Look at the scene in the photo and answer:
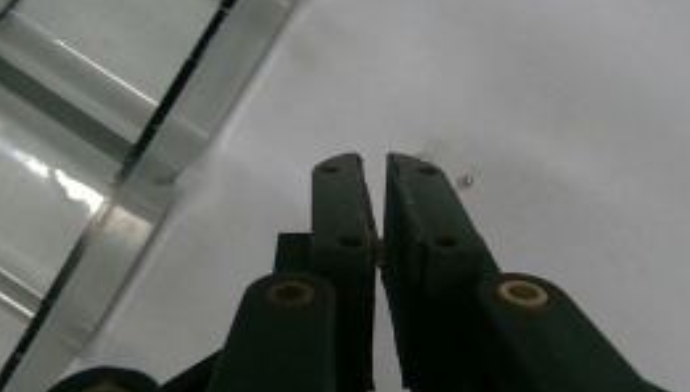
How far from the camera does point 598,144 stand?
14.1cm

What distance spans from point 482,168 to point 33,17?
11.8 centimetres

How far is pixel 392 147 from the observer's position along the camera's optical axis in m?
0.142

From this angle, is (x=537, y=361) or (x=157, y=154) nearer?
(x=537, y=361)

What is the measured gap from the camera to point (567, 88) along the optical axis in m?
0.140

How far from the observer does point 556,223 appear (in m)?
0.143

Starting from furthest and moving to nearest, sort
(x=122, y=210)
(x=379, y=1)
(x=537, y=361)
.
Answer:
(x=379, y=1) → (x=122, y=210) → (x=537, y=361)

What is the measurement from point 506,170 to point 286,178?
54mm

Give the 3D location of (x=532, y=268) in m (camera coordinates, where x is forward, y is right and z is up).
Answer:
(0.144, 0.046, -0.018)

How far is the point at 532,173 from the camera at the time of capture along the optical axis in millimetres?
142

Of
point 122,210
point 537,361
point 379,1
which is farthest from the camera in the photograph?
point 379,1

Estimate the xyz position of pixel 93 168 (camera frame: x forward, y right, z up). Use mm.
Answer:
(142, -63, 7)

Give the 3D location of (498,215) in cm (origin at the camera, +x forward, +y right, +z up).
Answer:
(14.3, 3.7, -0.5)

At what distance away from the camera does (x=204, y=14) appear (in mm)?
139

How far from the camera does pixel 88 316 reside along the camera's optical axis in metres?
0.138

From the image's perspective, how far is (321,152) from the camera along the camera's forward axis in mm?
142

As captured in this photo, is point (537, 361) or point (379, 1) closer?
point (537, 361)

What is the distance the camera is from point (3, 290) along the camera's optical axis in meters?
0.145

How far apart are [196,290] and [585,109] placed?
10.6 centimetres

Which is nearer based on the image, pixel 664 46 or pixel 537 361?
pixel 537 361

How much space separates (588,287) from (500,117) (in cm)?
4.7
